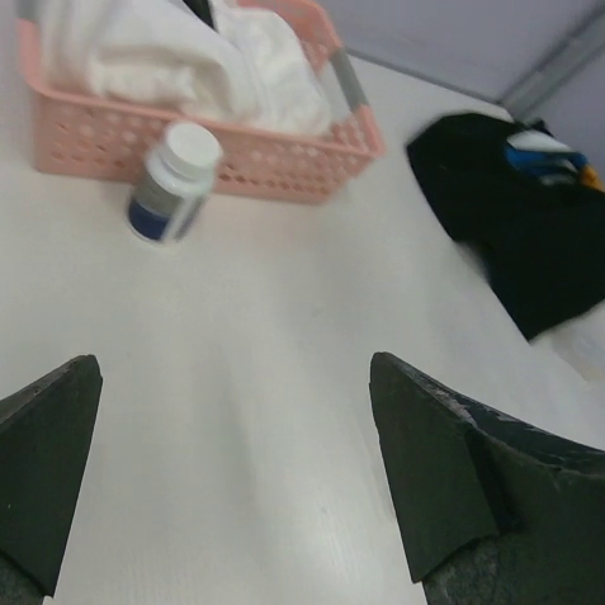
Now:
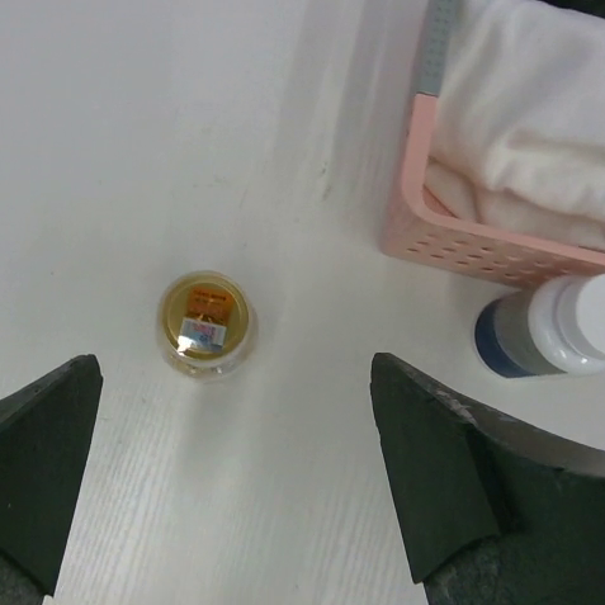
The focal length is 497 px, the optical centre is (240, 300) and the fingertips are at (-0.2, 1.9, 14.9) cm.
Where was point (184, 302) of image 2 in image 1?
out of view
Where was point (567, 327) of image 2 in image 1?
[169, 158]
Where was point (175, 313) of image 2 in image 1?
out of view
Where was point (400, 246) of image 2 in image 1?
[46, 152]
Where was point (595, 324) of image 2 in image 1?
[182, 146]
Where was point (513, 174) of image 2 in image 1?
[110, 82]
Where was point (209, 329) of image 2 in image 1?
out of view
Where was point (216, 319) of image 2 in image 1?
out of view
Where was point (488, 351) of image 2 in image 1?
[139, 221]
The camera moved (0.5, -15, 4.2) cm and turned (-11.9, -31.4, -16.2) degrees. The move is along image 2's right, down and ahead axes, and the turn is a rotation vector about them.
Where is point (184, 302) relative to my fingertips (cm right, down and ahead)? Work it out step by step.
Match in image 1: out of view, so can't triangulate
Depth: about 20.3 cm
Right of the camera = (x - centre x) * depth / focal length = (184 - 240) * 20.3 / 497 = -2.3 cm
Down from the camera = (y - centre y) * depth / focal length = (302 - 300) * 20.3 / 497 = 0.1 cm
Offset = (right, down, depth) - fingertips = (-2.3, 0.1, 20.3) - (-0.2, 1.9, 14.9) = (-2.1, -1.8, 5.4) cm
If I closed now, would that point be between the fingertips? no
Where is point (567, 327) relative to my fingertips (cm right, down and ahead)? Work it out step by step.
Match in image 1: (169, 158)
Lens distortion: small
Corrected for the turn = (169, 158) rotated by (11.9, 31.4, 16.2) degrees = (529, 40)
Disparity in y = 40 - 327 = -287 px
Pixels from centre = 40 - 300 = -260 px
Depth = (focal length * move down - pixels from centre * move ahead) / disparity = (497 * (-15) - (-260) * 4.2) / (-287) = (-7455 - (-1092)) / (-287) = -6363 / (-287) = 22.2 cm
Right of the camera: about 14.8 cm
Down from the camera: about 1.2 cm
Offset = (right, down, depth) - fingertips = (14.8, 1.2, 22.2) - (-0.2, 1.9, 14.9) = (15.0, -0.7, 7.3) cm
If I closed now, would that point be between the fingertips? no
